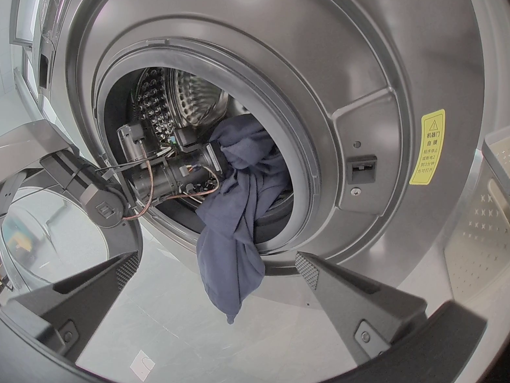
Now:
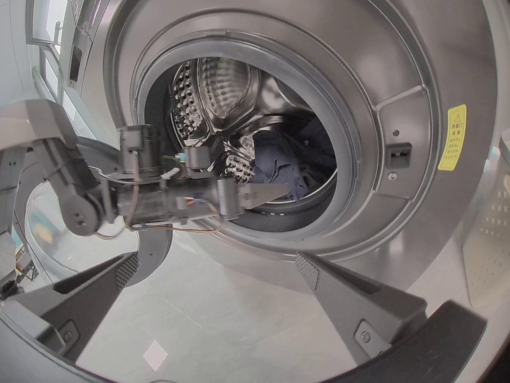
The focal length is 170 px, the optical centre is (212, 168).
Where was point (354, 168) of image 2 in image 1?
[310, 183]
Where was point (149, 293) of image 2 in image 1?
[126, 303]
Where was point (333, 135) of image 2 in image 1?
[284, 148]
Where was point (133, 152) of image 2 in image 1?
moved
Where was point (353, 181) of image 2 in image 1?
[310, 197]
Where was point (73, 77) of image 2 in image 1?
[42, 84]
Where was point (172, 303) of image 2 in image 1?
[149, 313]
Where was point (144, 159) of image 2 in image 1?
moved
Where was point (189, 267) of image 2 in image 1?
[166, 277]
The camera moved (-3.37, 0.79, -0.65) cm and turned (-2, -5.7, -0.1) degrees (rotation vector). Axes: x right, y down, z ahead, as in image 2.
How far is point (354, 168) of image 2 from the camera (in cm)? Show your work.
In image 1: (310, 183)
Lens distortion: too large to triangulate
Depth by eye: about 12.2 cm
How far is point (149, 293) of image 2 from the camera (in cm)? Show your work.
In image 1: (126, 303)
Lens distortion: too large to triangulate
Depth by eye: about 64.8 cm
